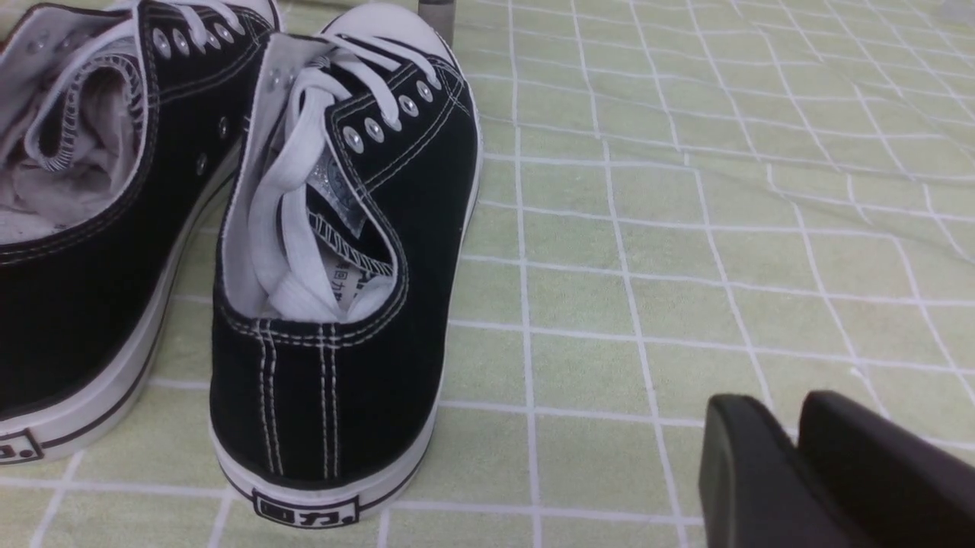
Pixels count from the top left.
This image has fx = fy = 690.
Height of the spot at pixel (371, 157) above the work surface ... 0.060 meters.
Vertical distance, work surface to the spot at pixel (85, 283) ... 0.053 meters.
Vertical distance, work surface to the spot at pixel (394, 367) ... 0.060 meters.
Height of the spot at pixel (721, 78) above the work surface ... 0.000 meters.
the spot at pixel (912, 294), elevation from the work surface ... 0.000 meters.
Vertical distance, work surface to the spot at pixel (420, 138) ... 0.049 meters.
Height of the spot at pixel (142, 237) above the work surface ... 0.048 meters.
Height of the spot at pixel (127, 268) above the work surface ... 0.045 meters.
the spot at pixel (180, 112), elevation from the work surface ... 0.066 meters.
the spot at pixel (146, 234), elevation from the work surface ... 0.047 meters.
